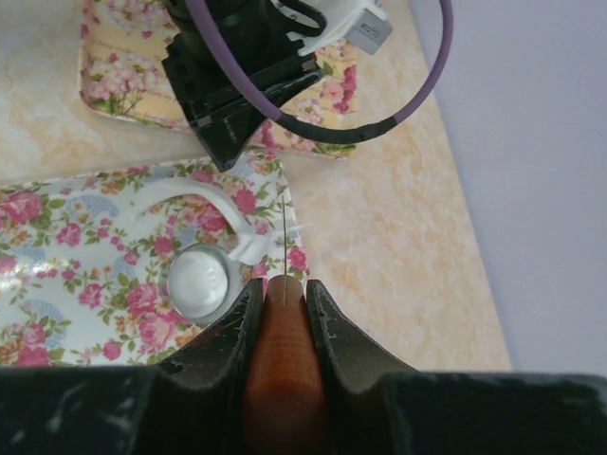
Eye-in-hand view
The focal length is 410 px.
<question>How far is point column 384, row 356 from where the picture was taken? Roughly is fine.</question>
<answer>80 mm.</answer>
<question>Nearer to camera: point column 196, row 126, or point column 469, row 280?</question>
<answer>Point column 196, row 126.</answer>
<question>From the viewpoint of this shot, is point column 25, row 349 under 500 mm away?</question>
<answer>Yes.</answer>
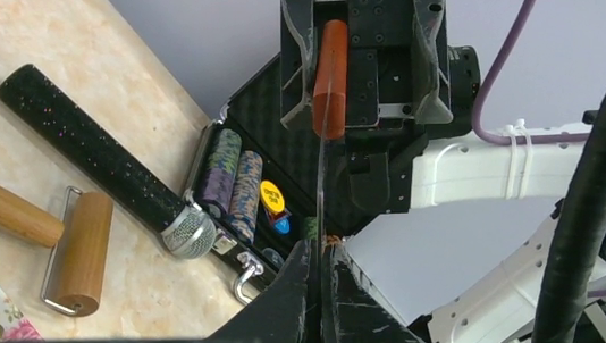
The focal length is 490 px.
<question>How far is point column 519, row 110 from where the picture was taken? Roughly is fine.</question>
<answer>741 mm.</answer>
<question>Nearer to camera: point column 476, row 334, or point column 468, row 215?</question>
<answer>Point column 476, row 334.</answer>
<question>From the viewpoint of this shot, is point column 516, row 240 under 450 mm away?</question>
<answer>No.</answer>
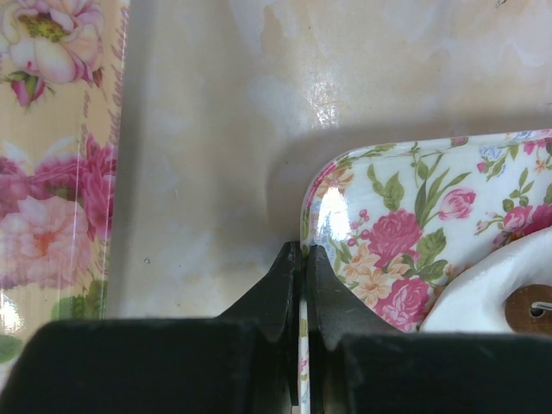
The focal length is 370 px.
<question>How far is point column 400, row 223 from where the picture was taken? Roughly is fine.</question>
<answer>156 mm.</answer>
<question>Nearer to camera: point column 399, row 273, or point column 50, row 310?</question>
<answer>Point column 50, row 310.</answer>
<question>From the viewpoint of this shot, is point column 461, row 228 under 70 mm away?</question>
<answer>No.</answer>
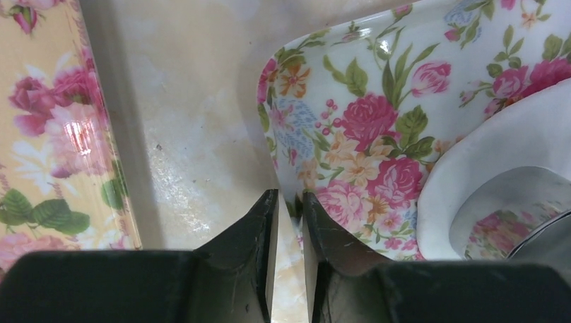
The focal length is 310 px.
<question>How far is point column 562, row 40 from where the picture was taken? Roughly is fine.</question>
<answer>138 mm.</answer>
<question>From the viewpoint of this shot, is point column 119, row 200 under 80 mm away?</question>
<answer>No.</answer>
